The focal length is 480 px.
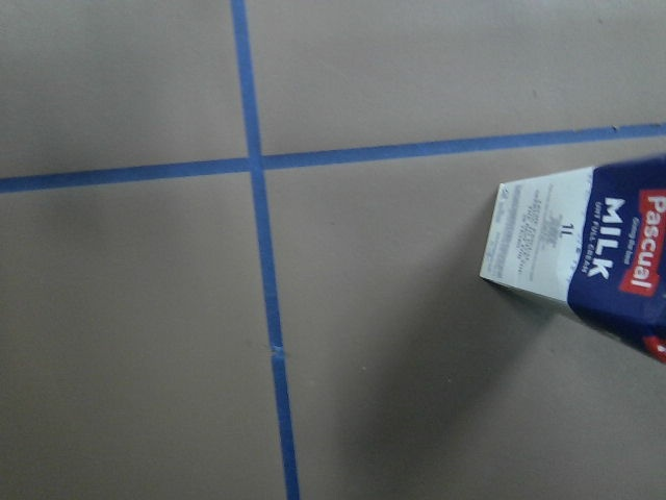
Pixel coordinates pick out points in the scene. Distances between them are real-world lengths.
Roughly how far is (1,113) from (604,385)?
1.554 ft

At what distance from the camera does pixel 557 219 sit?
26.9cm

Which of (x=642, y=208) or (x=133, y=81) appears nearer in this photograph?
(x=642, y=208)

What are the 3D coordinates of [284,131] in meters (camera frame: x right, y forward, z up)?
(-0.034, 0.336, 0.084)

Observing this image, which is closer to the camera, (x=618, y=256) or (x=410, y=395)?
(x=618, y=256)

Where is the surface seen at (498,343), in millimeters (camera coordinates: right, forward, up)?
(124, 362, -67)

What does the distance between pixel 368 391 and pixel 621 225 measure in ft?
0.673

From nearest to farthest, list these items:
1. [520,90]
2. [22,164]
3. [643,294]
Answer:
1. [643,294]
2. [22,164]
3. [520,90]

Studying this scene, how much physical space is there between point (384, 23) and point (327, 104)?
69 mm

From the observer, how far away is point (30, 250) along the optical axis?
1.075ft

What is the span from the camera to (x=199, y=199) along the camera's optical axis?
335 millimetres

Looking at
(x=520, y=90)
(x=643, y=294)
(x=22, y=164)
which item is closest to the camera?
(x=643, y=294)

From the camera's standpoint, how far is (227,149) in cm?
33.4

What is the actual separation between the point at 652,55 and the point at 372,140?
218 millimetres

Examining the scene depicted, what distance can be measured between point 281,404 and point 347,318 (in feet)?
0.258

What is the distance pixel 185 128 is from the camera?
33.0cm

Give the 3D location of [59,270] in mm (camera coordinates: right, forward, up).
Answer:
(-187, 330, -12)

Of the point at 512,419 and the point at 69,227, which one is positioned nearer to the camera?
the point at 69,227

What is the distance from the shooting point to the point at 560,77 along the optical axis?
1.147 feet

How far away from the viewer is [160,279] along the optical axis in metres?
0.337

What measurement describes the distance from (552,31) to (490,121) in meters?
0.078

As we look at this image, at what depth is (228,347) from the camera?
1.131 feet

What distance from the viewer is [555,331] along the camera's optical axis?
36.5cm
